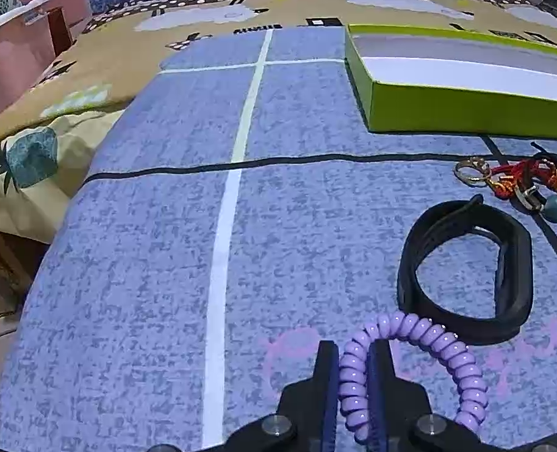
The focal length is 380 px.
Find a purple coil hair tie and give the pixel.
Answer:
[451, 353]

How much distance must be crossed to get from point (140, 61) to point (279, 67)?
1.254 ft

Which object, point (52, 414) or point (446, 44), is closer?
point (52, 414)

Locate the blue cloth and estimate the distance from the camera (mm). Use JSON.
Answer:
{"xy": [173, 262], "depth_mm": 158}

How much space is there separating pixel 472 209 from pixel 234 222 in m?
0.107

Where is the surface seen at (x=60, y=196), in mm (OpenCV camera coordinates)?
(-346, -51, 519)

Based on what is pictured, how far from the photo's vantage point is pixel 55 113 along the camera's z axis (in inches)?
18.79

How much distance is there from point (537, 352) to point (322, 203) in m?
0.116

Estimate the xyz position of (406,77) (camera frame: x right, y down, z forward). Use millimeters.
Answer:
(102, -127, 285)

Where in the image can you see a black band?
[463, 262]

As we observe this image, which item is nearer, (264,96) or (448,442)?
(448,442)

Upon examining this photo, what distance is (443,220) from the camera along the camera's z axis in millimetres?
144

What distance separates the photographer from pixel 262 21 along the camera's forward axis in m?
0.704

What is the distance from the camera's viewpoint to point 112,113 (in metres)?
0.475

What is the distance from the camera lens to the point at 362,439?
98 millimetres

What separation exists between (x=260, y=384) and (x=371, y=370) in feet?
0.125

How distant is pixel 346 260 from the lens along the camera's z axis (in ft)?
0.498

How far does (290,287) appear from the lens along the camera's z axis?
0.145 metres

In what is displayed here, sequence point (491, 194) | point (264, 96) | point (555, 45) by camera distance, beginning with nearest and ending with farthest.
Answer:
point (491, 194)
point (264, 96)
point (555, 45)

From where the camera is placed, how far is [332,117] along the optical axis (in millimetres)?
241
